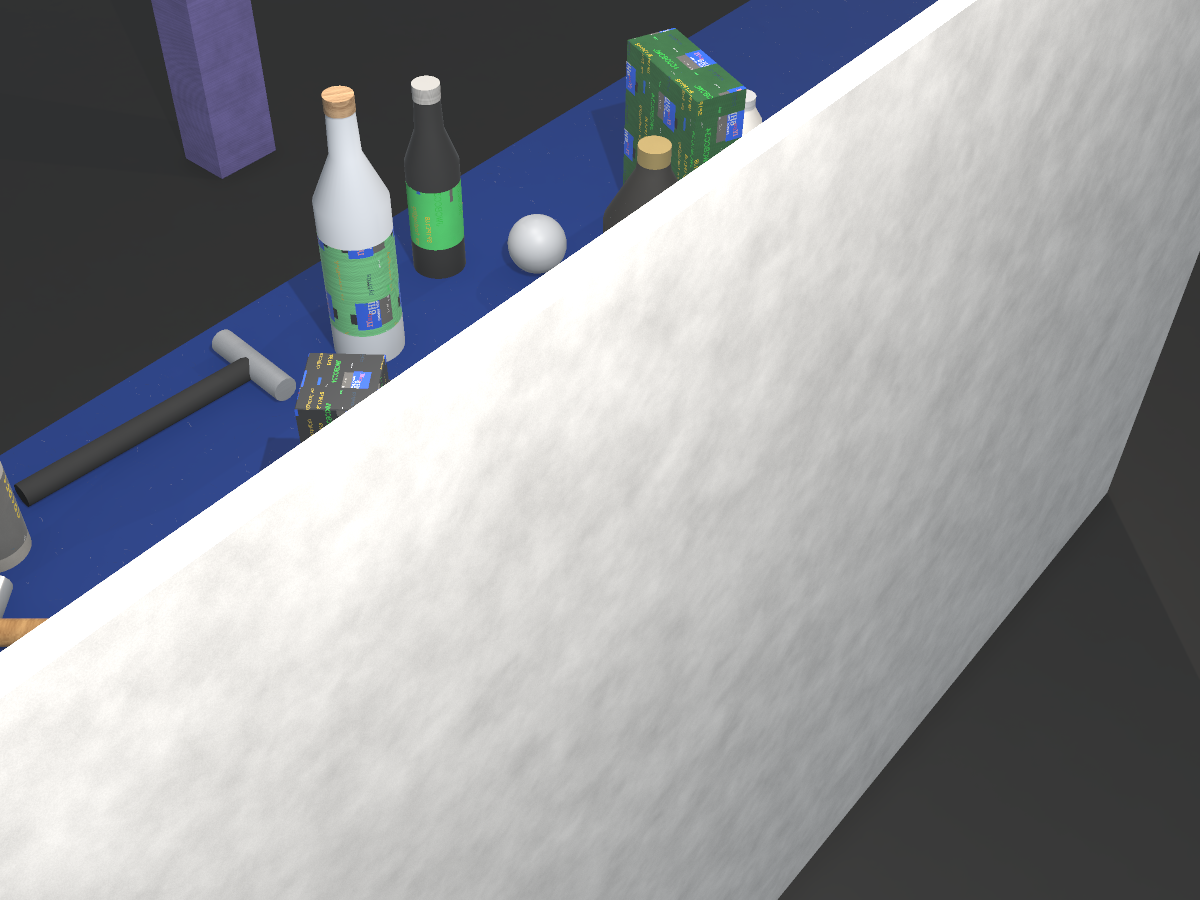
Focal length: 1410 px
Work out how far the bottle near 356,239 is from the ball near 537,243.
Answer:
I get 0.8 ft.
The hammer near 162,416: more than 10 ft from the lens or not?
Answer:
no
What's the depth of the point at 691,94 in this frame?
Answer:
Looks like 4.9 ft.
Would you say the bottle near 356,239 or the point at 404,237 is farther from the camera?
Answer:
the point at 404,237
